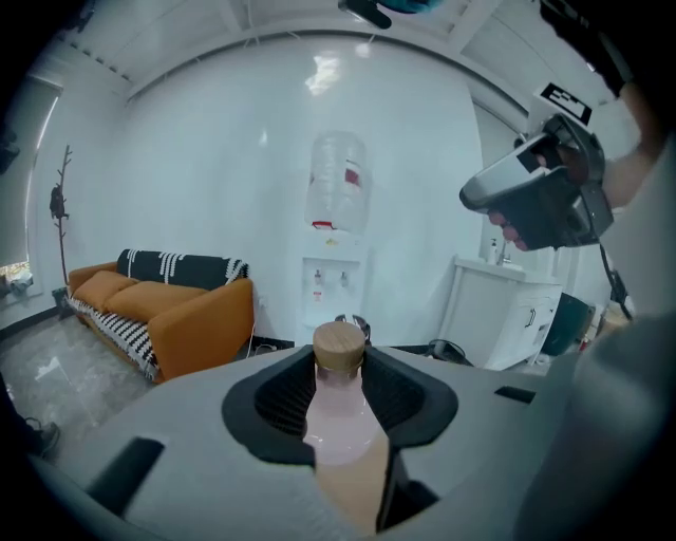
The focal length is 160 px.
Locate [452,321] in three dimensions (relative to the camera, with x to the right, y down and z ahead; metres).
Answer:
(0.853, 0.409, 1.005)

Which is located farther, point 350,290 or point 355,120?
point 355,120

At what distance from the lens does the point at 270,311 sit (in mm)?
1026

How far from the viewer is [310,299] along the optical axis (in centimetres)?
70.4

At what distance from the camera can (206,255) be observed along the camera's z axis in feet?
3.086

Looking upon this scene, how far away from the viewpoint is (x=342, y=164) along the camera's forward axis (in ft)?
2.059

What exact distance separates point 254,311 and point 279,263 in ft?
1.321

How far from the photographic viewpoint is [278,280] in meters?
0.990

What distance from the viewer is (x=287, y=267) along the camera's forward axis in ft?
3.207

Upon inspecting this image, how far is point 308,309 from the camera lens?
0.708 metres

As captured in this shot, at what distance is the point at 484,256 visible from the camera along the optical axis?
1.014 metres

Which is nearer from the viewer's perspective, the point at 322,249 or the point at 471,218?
the point at 322,249

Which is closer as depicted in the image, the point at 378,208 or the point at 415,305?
the point at 378,208

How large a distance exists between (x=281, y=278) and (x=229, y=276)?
13.05 inches

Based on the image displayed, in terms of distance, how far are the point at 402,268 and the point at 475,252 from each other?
2.139 ft

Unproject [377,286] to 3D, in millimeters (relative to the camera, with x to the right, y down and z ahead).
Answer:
(257, 129, 1021)

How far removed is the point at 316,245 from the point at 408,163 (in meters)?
0.845
